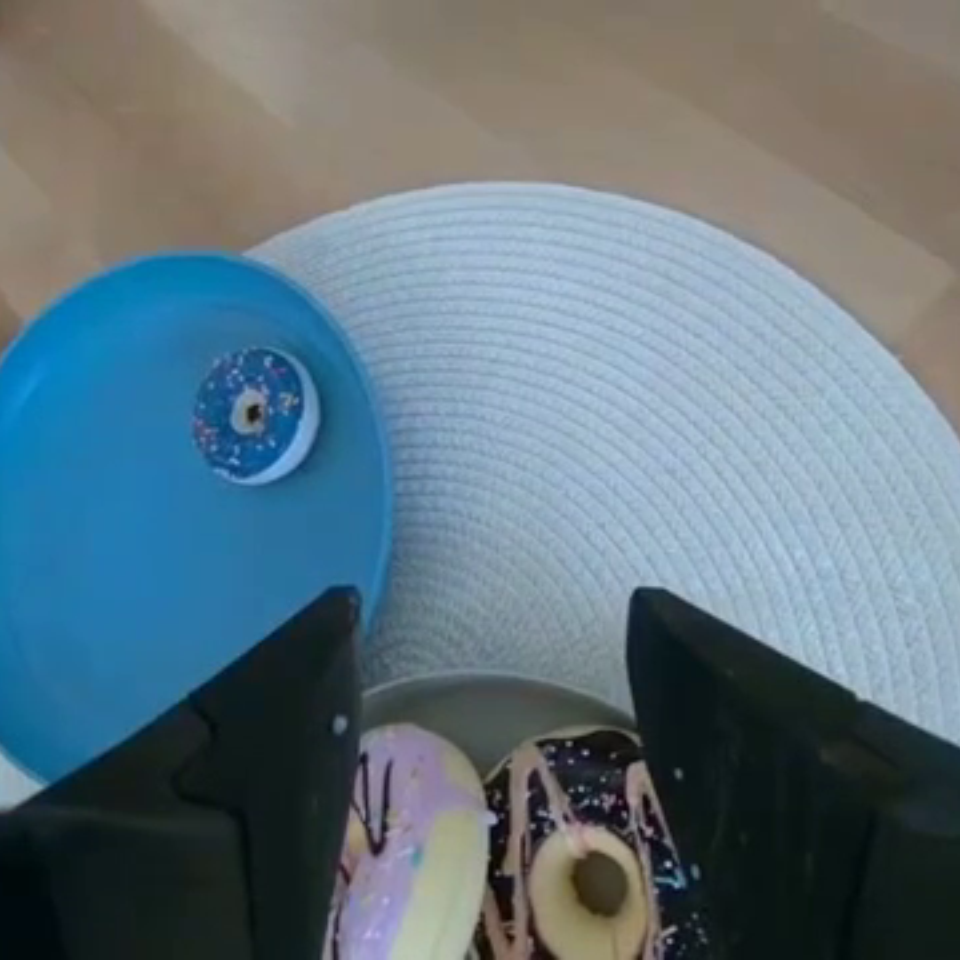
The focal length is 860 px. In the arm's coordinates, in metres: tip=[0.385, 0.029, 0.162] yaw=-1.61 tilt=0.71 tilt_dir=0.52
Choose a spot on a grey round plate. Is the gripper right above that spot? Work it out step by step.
Grey round plate: pixel (462, 700)
Spot straight below the gripper: (708, 656)
Gap right in the picture ≈ -0.076 m
Gap up in the picture ≈ -0.013 m
Picture right, in the arm's axes = (cos(yaw), sin(yaw)) = (cos(-1.61), sin(-1.61)) = (-0.039, -0.999)
Picture up, in the arm's axes = (-sin(yaw), cos(yaw)) = (0.999, -0.039)
Move = gap right × picture right + gap up × picture up = -0.076 × (-0.039, -0.999) + (-0.013) × (0.999, -0.039) = (-0.010, 0.076) m
Goal = tip + move = (0.385, 0.029) + (-0.010, 0.076) = (0.375, 0.105) m
Length of the move = √((-0.010)² + 0.076²) = 0.077 m
Lined up (within 0.02 m)? 0.077 ≥ 0.02, so no
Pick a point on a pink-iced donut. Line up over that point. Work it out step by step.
Pink-iced donut: pixel (414, 812)
Spot straight below the gripper: (708, 656)
Gap right in the picture ≈ -0.070 m
Gap up in the picture ≈ -0.042 m
Picture right, in the arm's axes = (cos(yaw), sin(yaw)) = (cos(-1.61), sin(-1.61)) = (-0.039, -0.999)
Picture up, in the arm's axes = (-sin(yaw), cos(yaw)) = (0.999, -0.039)
Move = gap right × picture right + gap up × picture up = -0.070 × (-0.039, -0.999) + (-0.042) × (0.999, -0.039) = (-0.039, 0.072) m
Goal = tip + move = (0.385, 0.029) + (-0.039, 0.072) = (0.346, 0.101) m
Length of the move = √((-0.039)² + 0.072²) = 0.082 m
Lined up to begin with (within 0.02 m)? 0.082 ≥ 0.02, so no
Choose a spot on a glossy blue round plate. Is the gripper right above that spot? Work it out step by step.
Glossy blue round plate: pixel (92, 572)
Spot straight below the gripper: (708, 656)
Gap right in the picture ≈ -0.234 m
Gap up in the picture ≈ 0.035 m
Picture right, in the arm's axes = (cos(yaw), sin(yaw)) = (cos(-1.61), sin(-1.61)) = (-0.039, -0.999)
Picture up, in the arm's axes = (-sin(yaw), cos(yaw)) = (0.999, -0.039)
Move = gap right × picture right + gap up × picture up = -0.234 × (-0.039, -0.999) + 0.035 × (0.999, -0.039) = (0.044, 0.232) m
Goal = tip + move = (0.385, 0.029) + (0.044, 0.232) = (0.429, 0.261) m
Length of the move = √(0.044² + 0.232²) = 0.236 m
Lined up (within 0.02 m)? 0.236 ≥ 0.02, so no
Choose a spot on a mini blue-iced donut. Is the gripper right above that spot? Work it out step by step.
Mini blue-iced donut: pixel (252, 412)
Spot straight below the gripper: (708, 656)
Gap right in the picture ≈ -0.150 m
Gap up in the picture ≈ 0.087 m
Picture right, in the arm's axes = (cos(yaw), sin(yaw)) = (cos(-1.61), sin(-1.61)) = (-0.039, -0.999)
Picture up, in the arm's axes = (-sin(yaw), cos(yaw)) = (0.999, -0.039)
Move = gap right × picture right + gap up × picture up = -0.150 × (-0.039, -0.999) + 0.087 × (0.999, -0.039) = (0.093, 0.146) m
Goal = tip + move = (0.385, 0.029) + (0.093, 0.146) = (0.478, 0.175) m
Length of the move = √(0.093² + 0.146²) = 0.173 m
Lined up (within 0.02 m)? 0.173 ≥ 0.02, so no
